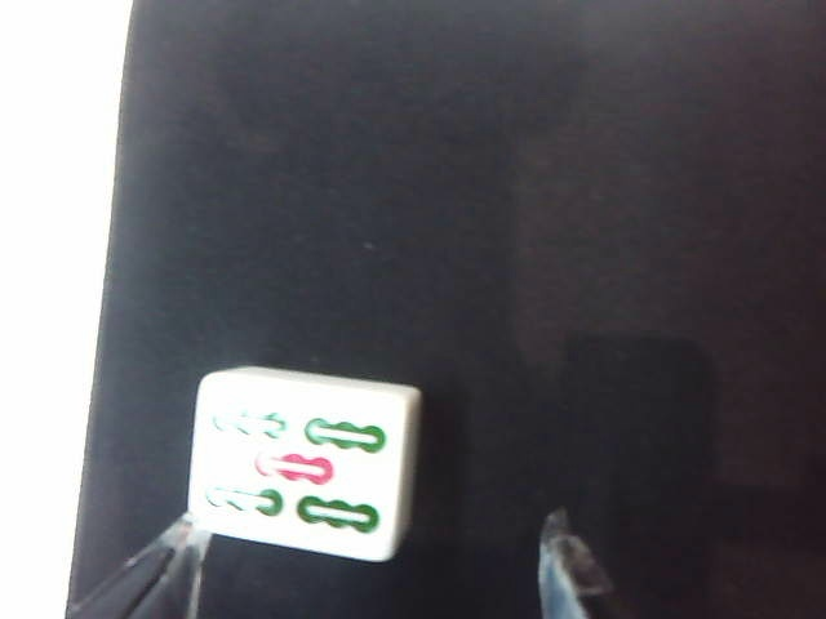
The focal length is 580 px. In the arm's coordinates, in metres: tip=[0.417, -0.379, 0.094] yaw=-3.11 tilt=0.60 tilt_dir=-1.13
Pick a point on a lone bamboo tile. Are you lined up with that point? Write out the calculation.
Lone bamboo tile: at (307, 463)
Going straight down, the gripper lands at: (417, 495)
Error right in the picture ≈ -0.022 m
Error up in the picture ≈ 0.007 m
Picture right, in the arm's axes = (cos(yaw), sin(yaw)) = (cos(-3.11), sin(-3.11)) = (-1.000, -0.032)
Picture up, in the arm's axes = (-sin(yaw), cos(yaw)) = (0.032, -1.000)
Move = error right * picture right + error up * picture up = -0.022 * (-1.000, -0.032) + 0.007 * (0.032, -1.000) = (0.022, -0.006) m
Target = tip + move = (0.417, -0.379) + (0.022, -0.006) = (0.439, -0.385) m
Distance to move = sqrt(0.022^2 + (-0.006)^2) = 0.023 m
Lined up (within 0.02 m)? 0.023 >= 0.02, so no
